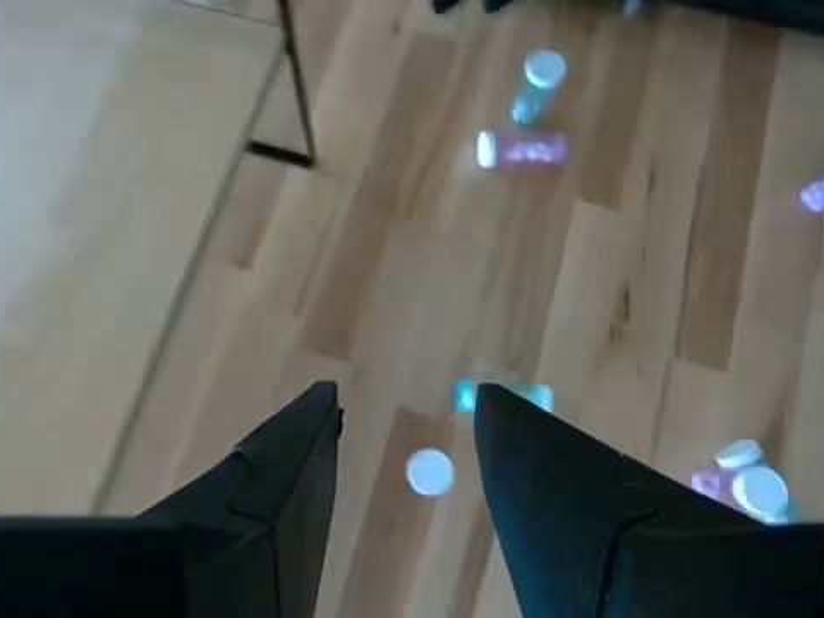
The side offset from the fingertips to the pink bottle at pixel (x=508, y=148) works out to 4.0 inches to the right.
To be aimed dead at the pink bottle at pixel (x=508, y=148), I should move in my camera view up.
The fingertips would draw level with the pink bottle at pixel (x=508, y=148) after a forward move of 14.3 inches.
